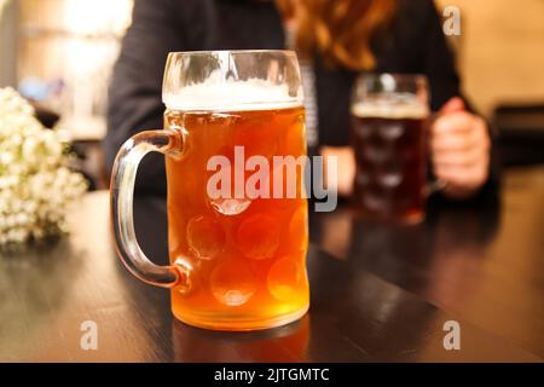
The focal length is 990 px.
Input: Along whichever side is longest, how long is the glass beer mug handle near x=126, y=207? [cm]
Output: It's about 8.9 centimetres long.
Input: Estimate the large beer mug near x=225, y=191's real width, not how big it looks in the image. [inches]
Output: Maybe 4.6 inches.
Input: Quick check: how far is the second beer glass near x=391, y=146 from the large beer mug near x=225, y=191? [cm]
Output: Around 48.6 centimetres, point to point.
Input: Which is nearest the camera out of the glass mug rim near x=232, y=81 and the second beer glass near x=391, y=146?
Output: The glass mug rim is nearer the lens.
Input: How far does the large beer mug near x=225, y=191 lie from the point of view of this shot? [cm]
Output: 59.9 centimetres.
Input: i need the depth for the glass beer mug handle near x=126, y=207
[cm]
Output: Roughly 59.7 centimetres from the viewpoint.
